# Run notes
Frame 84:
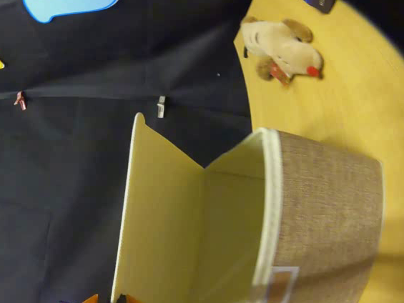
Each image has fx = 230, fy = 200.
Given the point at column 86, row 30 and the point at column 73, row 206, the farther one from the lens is the point at column 73, row 206.
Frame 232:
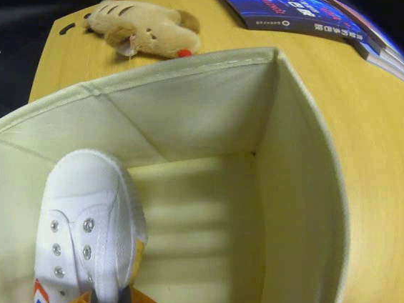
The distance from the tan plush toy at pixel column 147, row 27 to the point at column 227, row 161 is 24cm.
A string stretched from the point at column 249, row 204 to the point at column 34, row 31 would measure 82cm.
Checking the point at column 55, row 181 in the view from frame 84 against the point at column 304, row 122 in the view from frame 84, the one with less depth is the point at column 304, row 122 in the view from frame 84.
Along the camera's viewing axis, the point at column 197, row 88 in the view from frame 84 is 101cm out.
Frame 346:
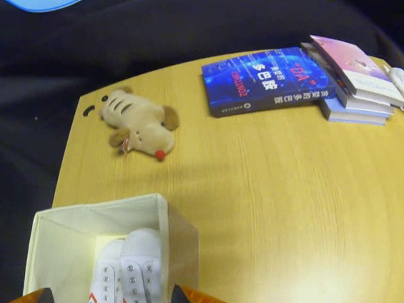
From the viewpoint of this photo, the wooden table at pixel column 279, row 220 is 35cm away.
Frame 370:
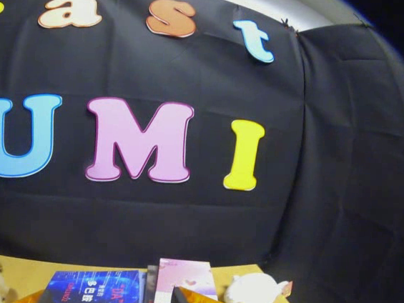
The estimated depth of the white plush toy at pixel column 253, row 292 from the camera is 51cm.
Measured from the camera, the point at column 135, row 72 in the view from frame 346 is 76cm away.
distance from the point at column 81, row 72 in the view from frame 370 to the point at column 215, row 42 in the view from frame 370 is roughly 54cm
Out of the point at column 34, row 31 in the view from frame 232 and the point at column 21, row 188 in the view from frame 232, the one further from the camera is the point at column 34, row 31 in the view from frame 232.
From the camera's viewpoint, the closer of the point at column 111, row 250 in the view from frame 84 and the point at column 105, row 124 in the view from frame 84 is the point at column 111, row 250 in the view from frame 84.
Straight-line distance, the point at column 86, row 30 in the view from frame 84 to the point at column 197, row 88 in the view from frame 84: 53cm.
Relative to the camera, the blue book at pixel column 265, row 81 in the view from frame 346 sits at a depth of 46cm.
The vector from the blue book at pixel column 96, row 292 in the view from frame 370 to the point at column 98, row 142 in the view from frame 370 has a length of 53cm.
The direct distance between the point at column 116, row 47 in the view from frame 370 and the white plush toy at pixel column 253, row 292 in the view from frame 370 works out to 97cm.
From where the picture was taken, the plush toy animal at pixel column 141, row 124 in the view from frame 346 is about 46cm away.
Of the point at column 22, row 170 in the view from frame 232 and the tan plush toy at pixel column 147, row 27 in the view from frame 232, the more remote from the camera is the tan plush toy at pixel column 147, row 27 in the view from frame 232.
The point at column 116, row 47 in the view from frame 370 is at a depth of 74cm.
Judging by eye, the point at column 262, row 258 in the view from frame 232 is 21cm from the camera.
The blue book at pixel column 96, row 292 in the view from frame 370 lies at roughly 45cm from the camera.
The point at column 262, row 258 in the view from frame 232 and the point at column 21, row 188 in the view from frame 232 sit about 23cm from each other.
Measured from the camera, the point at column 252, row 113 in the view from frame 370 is 92cm away.
